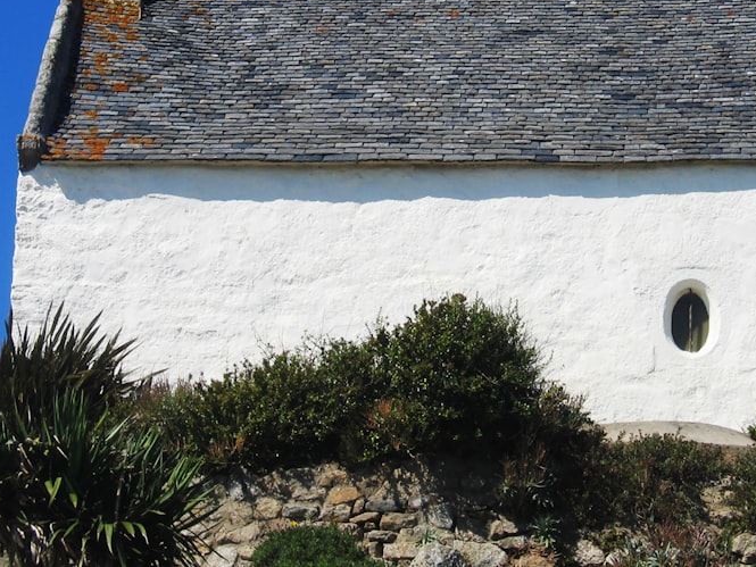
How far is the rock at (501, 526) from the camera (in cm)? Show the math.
Edges: (487, 528), (518, 528)
Real span ≈ 36.2 cm
Span in pixels = 518 − 487 = 31 px
Focal length ≈ 1590 px
Distance = focal length × real span / span in pixels = 1590 × 36.2 / 31 = 1856.7 cm
